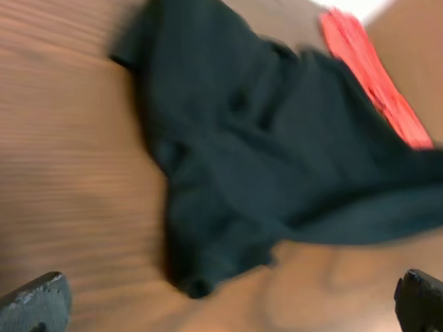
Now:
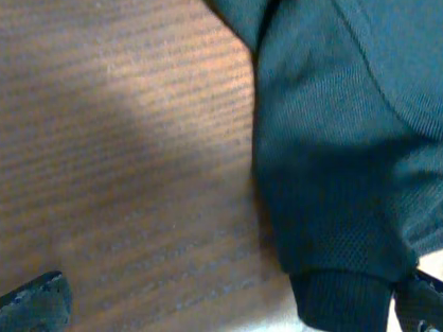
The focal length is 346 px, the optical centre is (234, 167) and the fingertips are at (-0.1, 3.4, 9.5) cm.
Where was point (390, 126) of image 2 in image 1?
[222, 211]
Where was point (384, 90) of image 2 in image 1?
[224, 196]
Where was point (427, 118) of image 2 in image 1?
[239, 210]
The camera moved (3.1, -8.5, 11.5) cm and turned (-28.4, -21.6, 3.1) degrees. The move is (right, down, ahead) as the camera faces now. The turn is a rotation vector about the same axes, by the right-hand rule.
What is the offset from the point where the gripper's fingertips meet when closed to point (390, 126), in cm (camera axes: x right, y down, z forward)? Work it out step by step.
Match in image 1: (222, 211)
Lens distortion: small
With the camera's turn undone = (222, 211) rotated by (28.4, 21.6, -3.1) degrees = (362, 25)
Shift in y = 25 - 126 = -101 px
Pixels from centre = 25 - 167 = -142 px
Depth = (focal length * move down - pixels from centre * move ahead) / shift = (346 * (-8.5) - (-142) * 11.5) / (-101) = (-2941 - (-1633)) / (-101) = -1308 / (-101) = 13.0 cm
Right of the camera = (x - centre x) * depth / focal length = (390 - 234) * 13.0 / 346 = 5.9 cm
Down from the camera = (y - centre y) * depth / focal length = (126 - 167) * 13.0 / 346 = -1.5 cm
From the fingertips = (right, down, depth) - fingertips = (5.9, -1.5, 13.0) - (-0.1, 3.4, 9.5) = (6.0, -4.9, 3.5) cm
Is that point where the fingertips would close? no
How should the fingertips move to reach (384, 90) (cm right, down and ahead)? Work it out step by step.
Match in image 1: (224, 196)
Lens distortion: small
With the camera's turn undone = (224, 196) rotated by (28.4, 21.6, -3.1) degrees = (365, 6)
Shift in y = 6 - 90 = -84 px
Pixels from centre = 6 - 167 = -161 px
Depth = (focal length * move down - pixels from centre * move ahead) / shift = (346 * (-8.5) - (-161) * 11.5) / (-84) = (-2941 - (-1851.5)) / (-84) = -1089.5 / (-84) = 13.0 cm
Right of the camera = (x - centre x) * depth / focal length = (384 - 234) * 13.0 / 346 = 5.6 cm
Down from the camera = (y - centre y) * depth / focal length = (90 - 167) * 13.0 / 346 = -2.9 cm
From the fingertips = (right, down, depth) - fingertips = (5.6, -2.9, 13.0) - (-0.1, 3.4, 9.5) = (5.7, -6.3, 3.5) cm
Is that point where the fingertips would close? no
